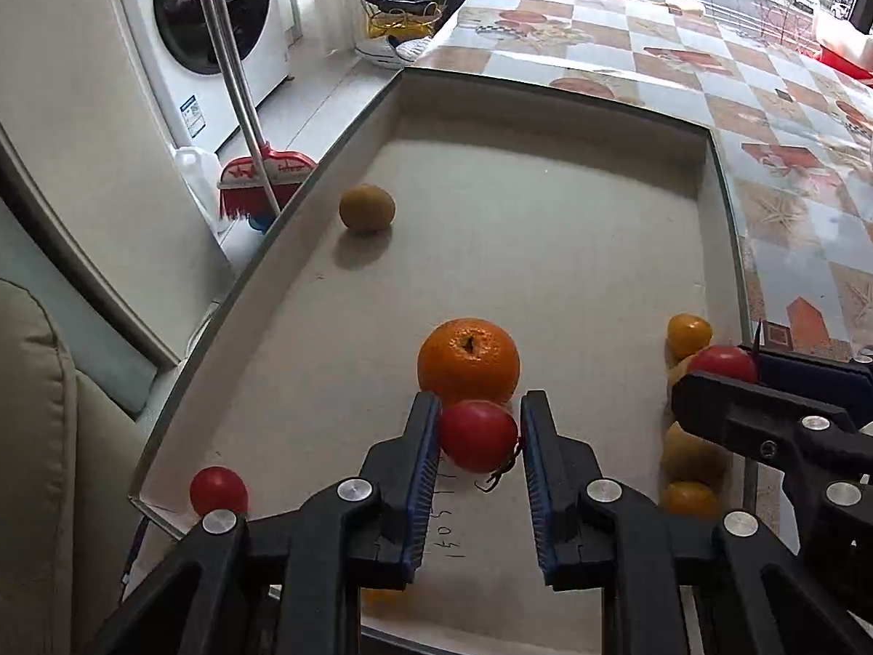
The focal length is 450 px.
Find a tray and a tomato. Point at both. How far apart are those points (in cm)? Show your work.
Tray: at (551, 99), depth: about 26.6 cm
Tomato: at (478, 435), depth: about 11.1 cm
Difference across the image: about 16.5 cm
Depth difference = 26.6 - 11.1 = 15.5 cm
Distance = sqrt(difference across the image^2 + depth difference^2) = sqrt(16.5^2 + 15.5^2) = 22.6 cm
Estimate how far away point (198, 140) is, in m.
1.02
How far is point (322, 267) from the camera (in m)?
0.21
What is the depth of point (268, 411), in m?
0.17
